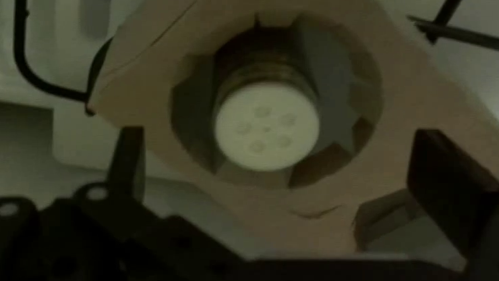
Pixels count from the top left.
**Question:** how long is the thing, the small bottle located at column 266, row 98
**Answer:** I'd put the small bottle located at column 266, row 98 at 55 mm.

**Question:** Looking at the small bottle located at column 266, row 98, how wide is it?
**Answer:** About 37 mm across.

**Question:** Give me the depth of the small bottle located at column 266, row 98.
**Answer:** I'd estimate 176 mm.

